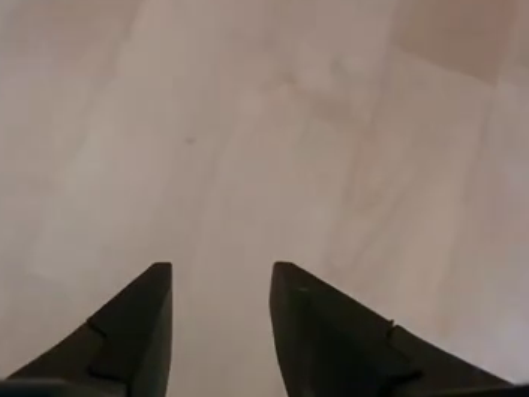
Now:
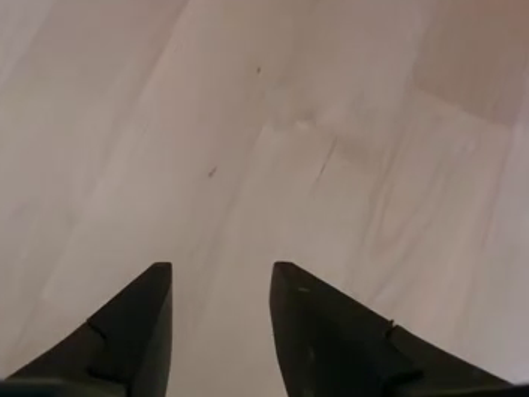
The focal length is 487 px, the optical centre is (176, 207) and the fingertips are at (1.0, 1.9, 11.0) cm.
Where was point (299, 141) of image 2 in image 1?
[279, 108]
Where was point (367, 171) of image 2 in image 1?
[348, 136]
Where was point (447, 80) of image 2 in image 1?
[427, 38]
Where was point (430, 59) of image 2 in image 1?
[409, 17]
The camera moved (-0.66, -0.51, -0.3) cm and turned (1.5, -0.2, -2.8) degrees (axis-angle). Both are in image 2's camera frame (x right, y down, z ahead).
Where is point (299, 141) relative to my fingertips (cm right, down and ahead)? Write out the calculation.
In image 1: (279, 108)
Lens distortion: small
Without the rotation = (279, 108) rotated by (-1.5, 0.2, 2.8) degrees = (285, 126)
Shift in y = 126 - 141 = -15 px
Pixels from centre = 126 - 207 = -81 px
Depth = (focal length * move down - pixels from centre * move ahead) / shift = (487 * (-0.51) - (-81) * (-0.3)) / (-15) = (-248.37 - 24.3) / (-15) = -272.67 / (-15) = 18.2 cm
Right of the camera = (x - centre x) * depth / focal length = (299 - 176) * 18.2 / 487 = 4.6 cm
Down from the camera = (y - centre y) * depth / focal length = (141 - 207) * 18.2 / 487 = -2.5 cm
Offset = (right, down, depth) - fingertips = (4.6, -2.5, 18.2) - (1.0, 1.9, 11.0) = (3.6, -4.4, 7.2) cm
Between the fingers? no
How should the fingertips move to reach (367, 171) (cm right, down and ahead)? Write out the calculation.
In image 1: (348, 136)
Lens distortion: small
Without the rotation = (348, 136) rotated by (-1.5, 0.2, 2.8) degrees = (352, 157)
Shift in x = 352 - 367 = -15 px
Pixels from centre = 352 - 176 = 176 px
Depth = (focal length * move right - pixels from centre * move ahead) / shift = (487 * (-0.66) - 176 * (-0.3)) / (-15) = (-321.42 - (-52.8)) / (-15) = -268.62 / (-15) = 17.9 cm
Right of the camera = (x - centre x) * depth / focal length = (367 - 176) * 17.9 / 487 = 7.0 cm
Down from the camera = (y - centre y) * depth / focal length = (171 - 207) * 17.9 / 487 = -1.3 cm
Offset = (right, down, depth) - fingertips = (7.0, -1.3, 17.9) - (1.0, 1.9, 11.0) = (6.0, -3.2, 6.9) cm
Between the fingers? no
